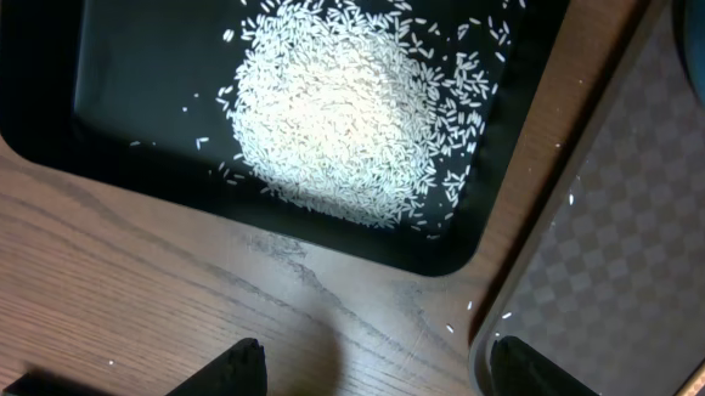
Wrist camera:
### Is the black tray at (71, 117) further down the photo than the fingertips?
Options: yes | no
no

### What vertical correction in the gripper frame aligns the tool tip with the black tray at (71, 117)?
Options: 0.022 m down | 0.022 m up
0.022 m up

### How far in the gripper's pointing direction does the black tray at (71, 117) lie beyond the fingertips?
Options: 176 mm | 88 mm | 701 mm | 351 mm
176 mm

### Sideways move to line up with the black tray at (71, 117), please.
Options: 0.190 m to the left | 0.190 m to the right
0.190 m to the left

